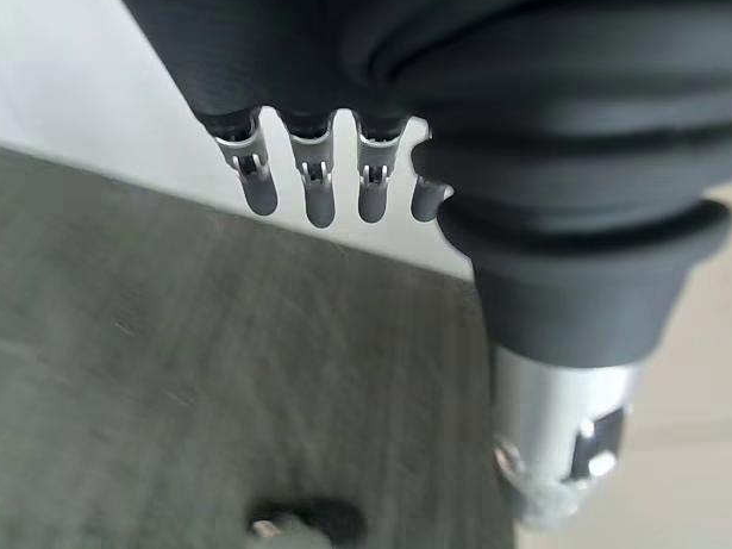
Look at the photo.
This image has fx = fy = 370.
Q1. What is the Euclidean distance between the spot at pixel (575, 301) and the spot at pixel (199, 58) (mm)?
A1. Close to 78 mm.

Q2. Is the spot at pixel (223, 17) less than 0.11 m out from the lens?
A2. yes

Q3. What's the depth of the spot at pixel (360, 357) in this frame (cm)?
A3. Approximately 75.6 cm.

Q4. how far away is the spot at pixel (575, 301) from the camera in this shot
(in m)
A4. Roughly 0.048 m from the viewpoint.

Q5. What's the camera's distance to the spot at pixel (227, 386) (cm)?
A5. I'd say 66.3 cm.

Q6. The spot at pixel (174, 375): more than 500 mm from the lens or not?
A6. yes

